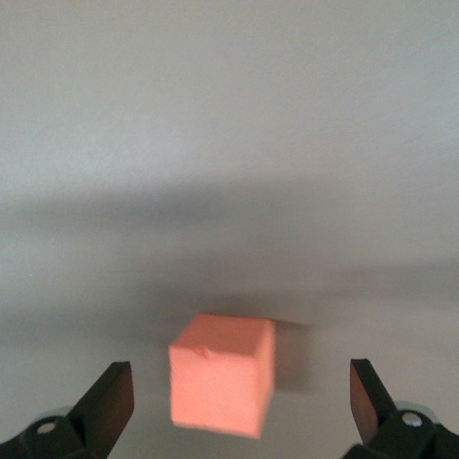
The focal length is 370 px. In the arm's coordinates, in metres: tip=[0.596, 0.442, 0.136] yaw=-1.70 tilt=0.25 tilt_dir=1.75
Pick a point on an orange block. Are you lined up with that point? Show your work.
Orange block: at (222, 356)
Where the gripper would land: (291, 274)
Error right in the image ≈ -0.035 m
Error up in the image ≈ -0.039 m
Image right, in the arm's axes = (cos(yaw), sin(yaw)) = (cos(-1.70), sin(-1.70)) = (-0.129, -0.992)
Image up, in the arm's axes = (-sin(yaw), cos(yaw)) = (0.992, -0.129)
Move = error right * image right + error up * image up = -0.035 * (-0.129, -0.992) + (-0.039) * (0.992, -0.129) = (-0.034, 0.040) m
Target = tip + move = (0.596, 0.442) + (-0.034, 0.040) = (0.562, 0.482) m
Length of the move = sqrt((-0.034)^2 + 0.040^2) = 0.052 m
Lined up (within 0.02 m)? 0.052 >= 0.02, so no
